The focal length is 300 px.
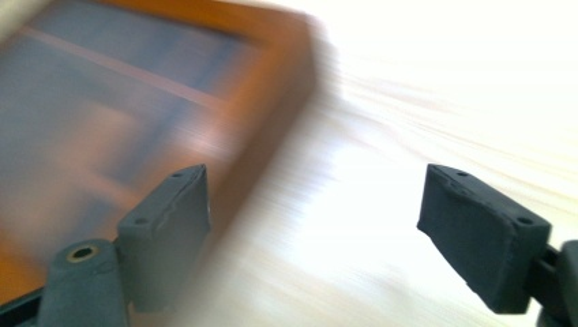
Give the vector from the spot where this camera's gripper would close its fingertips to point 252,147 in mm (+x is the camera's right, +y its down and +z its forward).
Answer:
(-28, -15, 48)

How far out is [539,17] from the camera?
196 mm

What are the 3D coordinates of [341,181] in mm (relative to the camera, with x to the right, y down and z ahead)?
(31, 11, 173)

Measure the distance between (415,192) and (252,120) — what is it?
0.096m

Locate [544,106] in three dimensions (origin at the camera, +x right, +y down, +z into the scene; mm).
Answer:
(147, -32, 168)

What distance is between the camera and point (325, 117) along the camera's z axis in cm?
19.5

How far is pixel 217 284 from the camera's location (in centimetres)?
16.2

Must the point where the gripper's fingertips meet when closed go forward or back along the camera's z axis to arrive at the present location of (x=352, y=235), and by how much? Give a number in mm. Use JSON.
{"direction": "forward", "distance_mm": 46}

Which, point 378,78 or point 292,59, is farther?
point 378,78

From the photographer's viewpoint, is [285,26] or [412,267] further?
[285,26]

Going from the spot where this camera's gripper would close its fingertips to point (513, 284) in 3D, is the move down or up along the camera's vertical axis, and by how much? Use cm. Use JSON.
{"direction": "down", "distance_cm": 1.9}

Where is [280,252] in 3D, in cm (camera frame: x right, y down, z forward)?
(-0.5, 4.9, 16.2)

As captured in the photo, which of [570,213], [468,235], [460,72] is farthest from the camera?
[460,72]

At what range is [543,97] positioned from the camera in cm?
17.1

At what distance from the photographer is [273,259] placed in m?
0.161

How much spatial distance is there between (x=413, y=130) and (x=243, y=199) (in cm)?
10.9

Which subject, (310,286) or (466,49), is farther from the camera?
(466,49)

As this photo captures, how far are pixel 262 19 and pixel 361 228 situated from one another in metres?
0.134

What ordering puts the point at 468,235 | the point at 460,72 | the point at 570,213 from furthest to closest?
the point at 460,72, the point at 570,213, the point at 468,235

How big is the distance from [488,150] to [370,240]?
84mm

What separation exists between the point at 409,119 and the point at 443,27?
3.22 inches

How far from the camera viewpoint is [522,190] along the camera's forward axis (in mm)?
151

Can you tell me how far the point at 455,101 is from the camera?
0.181 meters

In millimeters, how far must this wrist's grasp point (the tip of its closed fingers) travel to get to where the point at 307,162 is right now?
71

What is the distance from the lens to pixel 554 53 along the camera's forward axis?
0.597 ft

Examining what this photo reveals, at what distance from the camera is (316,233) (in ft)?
0.535

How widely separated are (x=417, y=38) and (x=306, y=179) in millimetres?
130
